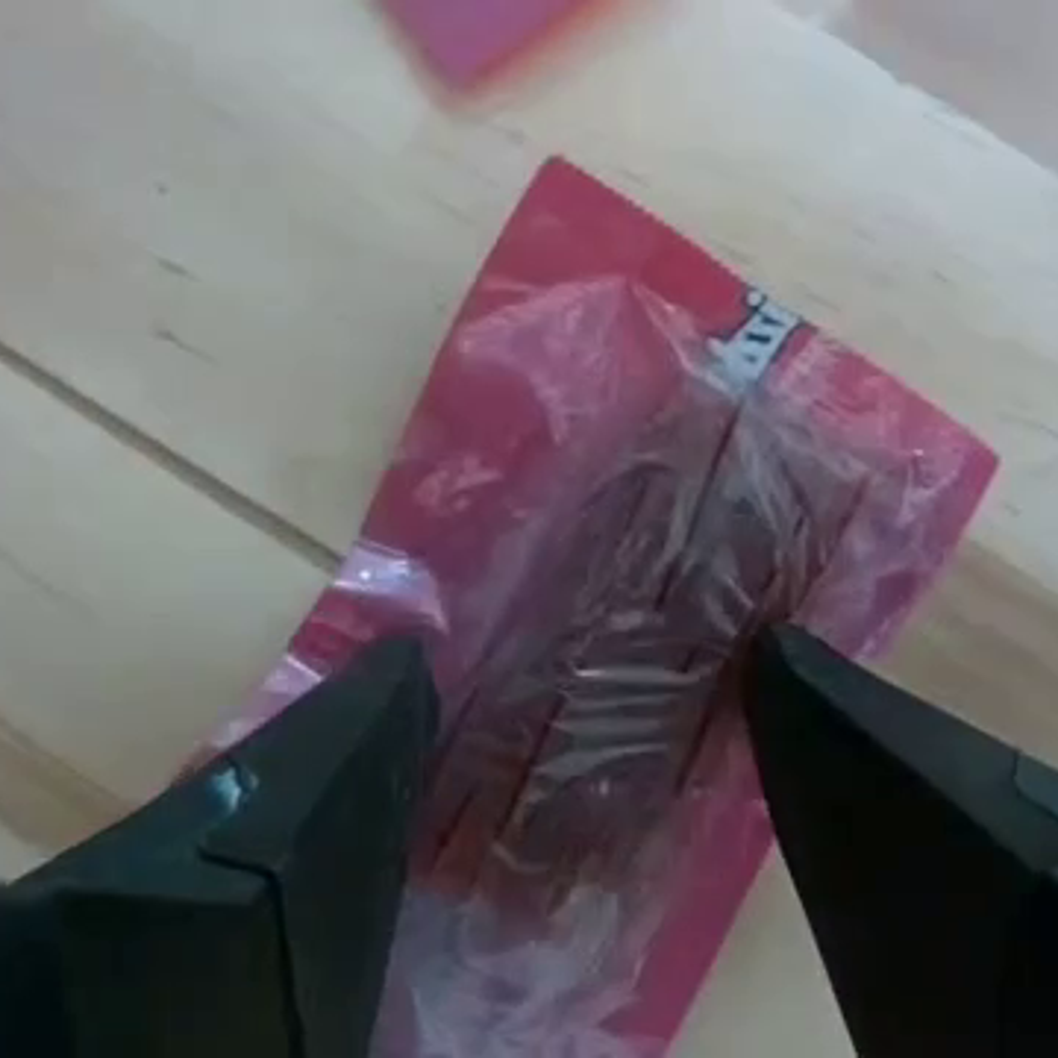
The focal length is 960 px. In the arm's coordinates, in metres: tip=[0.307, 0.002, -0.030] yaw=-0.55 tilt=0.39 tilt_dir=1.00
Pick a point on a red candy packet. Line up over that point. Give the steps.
Red candy packet: at (671, 483)
Spot straight below the gripper: (613, 686)
Offset right in the picture: about 0.004 m
Offset up in the picture: about 0.021 m
Picture right, in the arm's axes = (cos(yaw), sin(yaw)) = (cos(-0.55), sin(-0.55)) = (0.853, -0.523)
Picture up, in the arm's axes = (-sin(yaw), cos(yaw)) = (0.523, 0.853)
Move = offset right * picture right + offset up * picture up = 0.004 * (0.853, -0.523) + 0.021 * (0.523, 0.853) = (0.014, 0.016) m
Target = tip + move = (0.307, 0.002) + (0.014, 0.016) = (0.321, 0.018) m
Distance to move = sqrt(0.014^2 + 0.016^2) = 0.021 m
Lined up already (within 0.02 m)? 0.021 >= 0.02, so no
